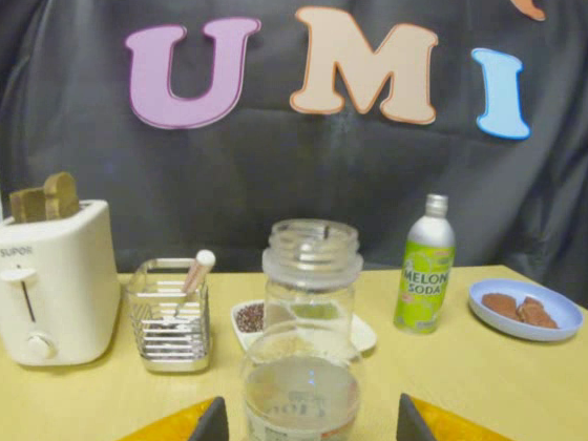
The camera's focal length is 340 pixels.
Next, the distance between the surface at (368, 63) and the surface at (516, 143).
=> The real-world distance between the surface at (368, 63) and the surface at (516, 143) is approximately 462 mm.
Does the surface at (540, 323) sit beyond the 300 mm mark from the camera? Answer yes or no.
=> yes
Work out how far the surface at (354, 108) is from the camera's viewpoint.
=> The surface at (354, 108) lies at roughly 714 mm from the camera.
